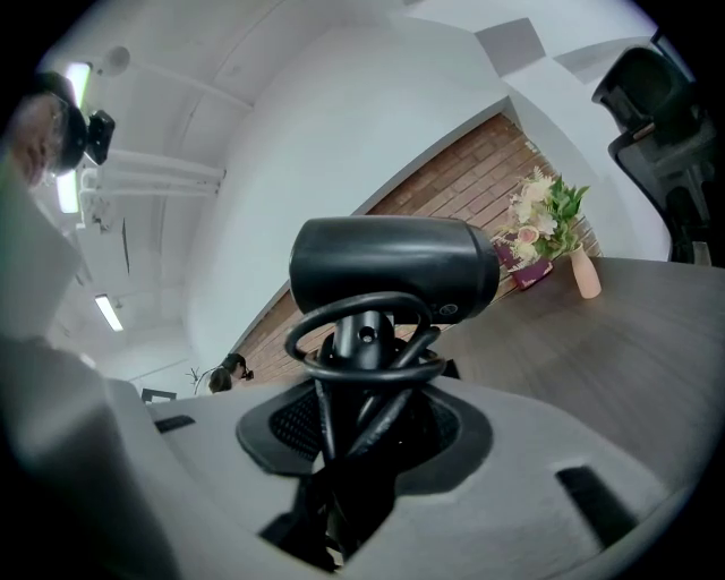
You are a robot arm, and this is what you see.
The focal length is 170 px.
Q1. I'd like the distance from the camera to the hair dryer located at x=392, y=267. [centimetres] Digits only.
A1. 8.5

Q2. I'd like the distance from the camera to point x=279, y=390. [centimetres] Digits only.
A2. 6.9

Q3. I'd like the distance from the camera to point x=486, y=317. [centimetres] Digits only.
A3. 57.0

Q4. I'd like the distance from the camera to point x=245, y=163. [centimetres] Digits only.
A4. 106.4

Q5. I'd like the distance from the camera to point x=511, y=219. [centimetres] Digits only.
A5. 56.0

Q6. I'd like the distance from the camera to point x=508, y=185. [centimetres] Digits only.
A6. 54.0

